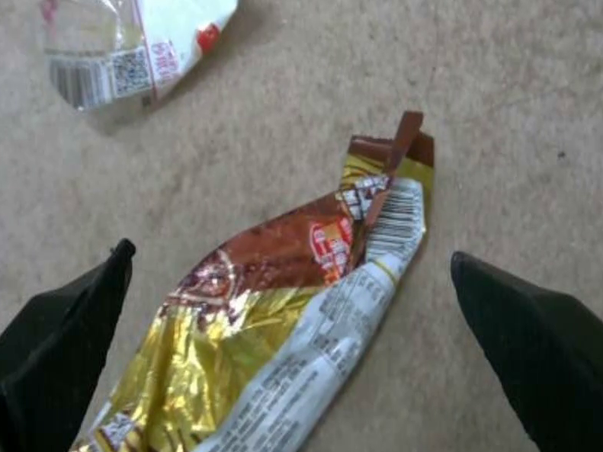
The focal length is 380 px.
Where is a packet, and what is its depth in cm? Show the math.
Pixel: (112, 46)
Opposite edges: (44, 52), (207, 52)
Span in the image = 207 - 44 = 163 px
Physical span: about 8.3 cm
Depth = focal length * physical span / span in the image = 380 * 8.3 / 163 = 19.3 cm
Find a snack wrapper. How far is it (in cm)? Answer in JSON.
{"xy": [249, 349], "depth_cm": 14.6}
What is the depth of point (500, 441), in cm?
14.5
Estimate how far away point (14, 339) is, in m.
0.08
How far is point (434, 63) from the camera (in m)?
0.20
